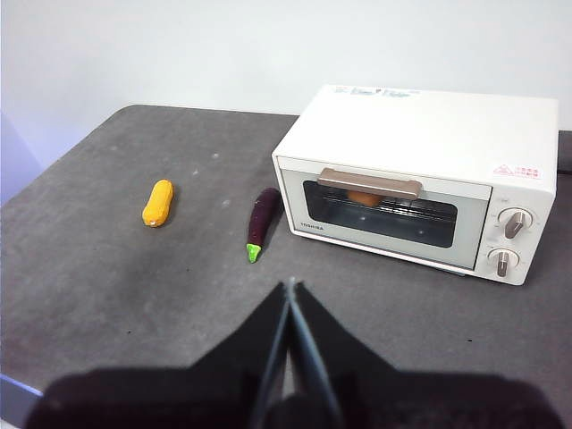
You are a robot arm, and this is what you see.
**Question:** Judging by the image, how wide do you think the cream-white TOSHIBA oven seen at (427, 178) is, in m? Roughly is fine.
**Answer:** 0.36 m wide.

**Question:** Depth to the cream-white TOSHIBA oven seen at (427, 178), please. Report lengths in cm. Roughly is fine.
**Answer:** Estimated at 51 cm.

